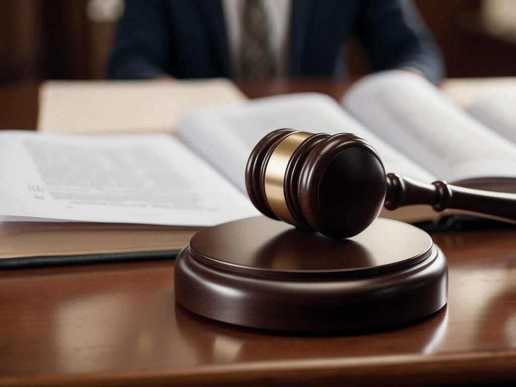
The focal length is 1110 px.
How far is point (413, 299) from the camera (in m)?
0.470
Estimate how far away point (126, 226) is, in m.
0.550
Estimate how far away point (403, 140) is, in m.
0.705
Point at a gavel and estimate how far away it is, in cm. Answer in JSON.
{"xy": [364, 188], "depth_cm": 48.3}
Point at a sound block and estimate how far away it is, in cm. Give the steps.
Location: (310, 275)
Edge pixels: (175, 273), (447, 277)
Size in pixels = sqrt((447 - 175)**2 + (277 - 273)**2) = 272 px
True size ~ 11.5 cm
Distance = focal length * true size / size in pixels = 1110 * 11.5 / 272 = 46.9 cm
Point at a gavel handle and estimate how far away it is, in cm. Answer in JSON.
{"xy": [513, 207], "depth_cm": 55.0}
